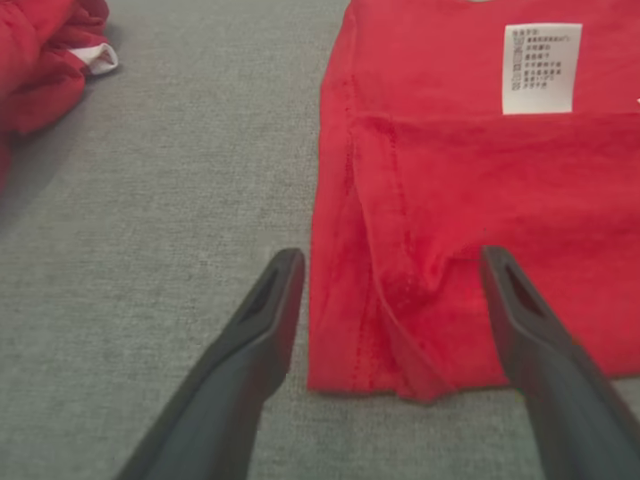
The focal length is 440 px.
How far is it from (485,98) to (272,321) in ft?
0.461

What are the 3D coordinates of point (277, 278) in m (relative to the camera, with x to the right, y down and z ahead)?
(-0.009, 0.008, 0.096)

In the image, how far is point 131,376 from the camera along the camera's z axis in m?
0.138

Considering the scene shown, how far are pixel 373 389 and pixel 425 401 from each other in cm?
1.4

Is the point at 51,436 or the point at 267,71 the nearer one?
the point at 51,436

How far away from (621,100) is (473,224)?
0.101m

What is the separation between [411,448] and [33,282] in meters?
0.137

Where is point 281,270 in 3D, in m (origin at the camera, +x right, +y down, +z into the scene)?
(-0.008, 0.007, 0.098)

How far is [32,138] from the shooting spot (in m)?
0.221

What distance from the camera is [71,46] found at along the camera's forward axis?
246 millimetres

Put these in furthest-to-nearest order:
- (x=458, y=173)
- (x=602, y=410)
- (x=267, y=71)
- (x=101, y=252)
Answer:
(x=267, y=71)
(x=101, y=252)
(x=458, y=173)
(x=602, y=410)

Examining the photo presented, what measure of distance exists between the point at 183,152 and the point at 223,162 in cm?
2.1

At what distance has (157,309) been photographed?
0.488 ft

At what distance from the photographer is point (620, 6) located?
0.208 metres

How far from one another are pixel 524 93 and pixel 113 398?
16.3cm

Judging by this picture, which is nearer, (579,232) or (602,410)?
(602,410)

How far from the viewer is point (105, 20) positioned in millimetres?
288

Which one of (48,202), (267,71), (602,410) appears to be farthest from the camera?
(267,71)

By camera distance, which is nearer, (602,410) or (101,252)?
(602,410)

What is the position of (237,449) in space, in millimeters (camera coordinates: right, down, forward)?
(-13, 33, 73)

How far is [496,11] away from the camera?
222mm

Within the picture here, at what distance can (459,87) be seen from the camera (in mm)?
182

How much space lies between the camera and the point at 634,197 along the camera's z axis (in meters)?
0.126
